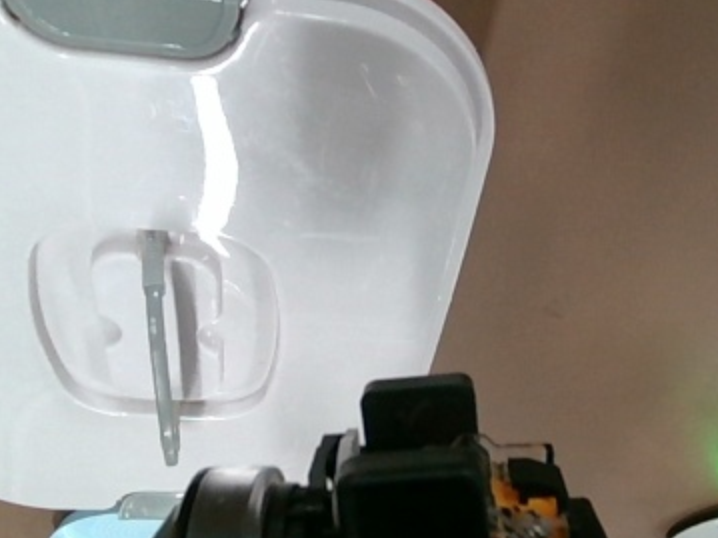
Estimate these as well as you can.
true distance the spot at (x=557, y=475) to the spot at (x=97, y=235) - 20.7 cm
depth offset the spot at (x=659, y=165) relative to the spot at (x=141, y=455) - 6.6 cm
viewer distance to the spot at (x=593, y=305) - 56.3 cm
sensor-to-spot at (x=593, y=453) distance - 72.8 cm
